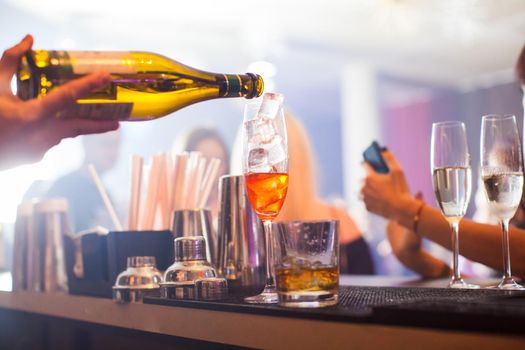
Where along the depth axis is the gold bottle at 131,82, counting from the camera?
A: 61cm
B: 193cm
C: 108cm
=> C
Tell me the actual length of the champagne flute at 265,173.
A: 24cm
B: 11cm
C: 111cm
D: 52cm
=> A
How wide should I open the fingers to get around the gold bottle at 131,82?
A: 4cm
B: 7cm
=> B
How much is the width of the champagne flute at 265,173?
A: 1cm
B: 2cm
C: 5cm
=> C
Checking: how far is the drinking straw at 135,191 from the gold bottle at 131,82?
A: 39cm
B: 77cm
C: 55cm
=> A
